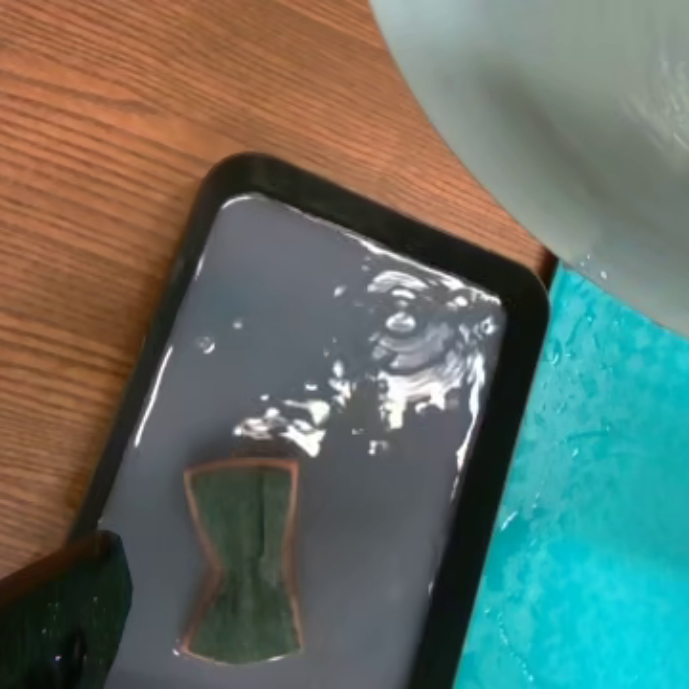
Q: Tell the distance of the fingers tips to the sponge.
A) 107.7 centimeters
B) 22.9 centimeters
C) 49.6 centimeters
A: B) 22.9 centimeters
Q: left/right distance from the fingertips to the turquoise tray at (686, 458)
A) 16.5 centimeters to the left
B) 16.5 centimeters to the right
A: B) 16.5 centimeters to the right
Q: Compute the distance along the gripper's forward axis from the finger tips to the turquoise tray.
A) 15.6 centimeters
B) 26.0 centimeters
C) 43.3 centimeters
A: B) 26.0 centimeters
